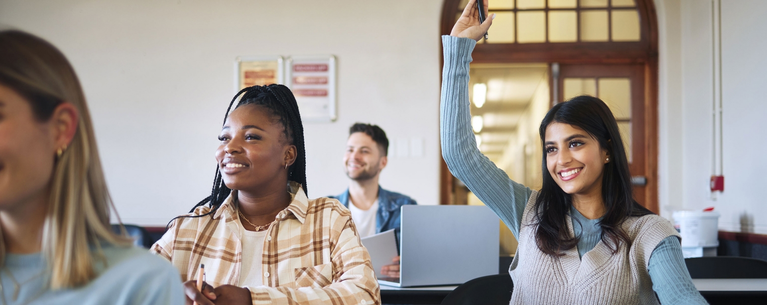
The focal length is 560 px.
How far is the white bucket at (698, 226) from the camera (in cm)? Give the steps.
Edge pixels: (672, 215), (719, 215)
True size ~ 26.9 cm
Size in pixels = 719 - 672 = 47 px
Distance = focal length * true size / size in pixels = 560 * 26.9 / 47 = 320.5 cm
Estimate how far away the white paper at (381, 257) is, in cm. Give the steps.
Edge pixels: (371, 235), (383, 278)
True size ~ 18.4 cm
Size in pixels = sqrt((383 - 371)**2 + (278 - 235)**2) = 45 px
Distance = focal length * true size / size in pixels = 560 * 18.4 / 45 = 229.0 cm
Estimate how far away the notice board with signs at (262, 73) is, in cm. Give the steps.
Edge pixels: (235, 73), (283, 73)
True size ~ 37.1 cm
Size in pixels = 283 - 235 = 48 px
Distance = focal length * true size / size in pixels = 560 * 37.1 / 48 = 432.8 cm
